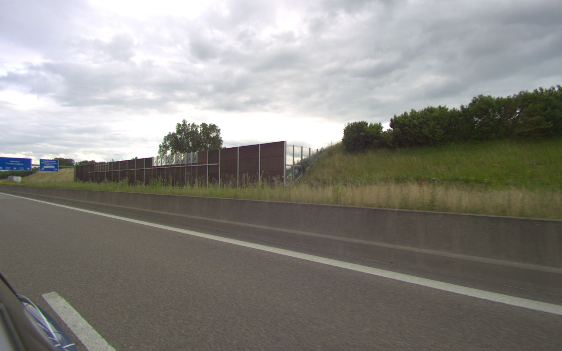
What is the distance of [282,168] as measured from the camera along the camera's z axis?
3987 cm

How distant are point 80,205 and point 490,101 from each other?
40000 mm

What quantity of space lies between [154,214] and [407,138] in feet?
120

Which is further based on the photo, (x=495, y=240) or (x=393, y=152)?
(x=393, y=152)

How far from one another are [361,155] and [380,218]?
3898 cm

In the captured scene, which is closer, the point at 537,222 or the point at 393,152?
the point at 537,222

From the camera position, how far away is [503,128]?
3255 cm

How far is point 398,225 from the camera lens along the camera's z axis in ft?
16.6

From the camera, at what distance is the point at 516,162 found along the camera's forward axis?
92.1ft

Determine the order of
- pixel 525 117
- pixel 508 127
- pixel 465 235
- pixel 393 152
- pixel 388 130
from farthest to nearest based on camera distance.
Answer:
1. pixel 388 130
2. pixel 393 152
3. pixel 508 127
4. pixel 525 117
5. pixel 465 235

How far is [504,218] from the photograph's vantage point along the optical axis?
4185 millimetres

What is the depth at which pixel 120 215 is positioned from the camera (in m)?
12.2

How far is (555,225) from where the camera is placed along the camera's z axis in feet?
12.5

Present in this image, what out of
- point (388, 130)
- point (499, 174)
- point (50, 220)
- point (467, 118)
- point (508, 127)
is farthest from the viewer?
point (388, 130)

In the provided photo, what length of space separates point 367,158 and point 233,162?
2059 centimetres

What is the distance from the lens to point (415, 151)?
37.1m

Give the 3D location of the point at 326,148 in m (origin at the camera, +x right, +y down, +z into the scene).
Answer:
(8.60, -4.41, 50.79)

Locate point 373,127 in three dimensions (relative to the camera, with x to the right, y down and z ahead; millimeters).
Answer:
(14389, -6811, 43139)

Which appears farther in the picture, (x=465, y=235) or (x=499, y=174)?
(x=499, y=174)

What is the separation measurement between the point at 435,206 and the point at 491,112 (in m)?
35.5

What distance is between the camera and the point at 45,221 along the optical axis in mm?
10816

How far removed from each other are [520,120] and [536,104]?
6.66 feet

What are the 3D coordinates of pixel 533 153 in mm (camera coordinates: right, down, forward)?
(25095, -1978, 28502)
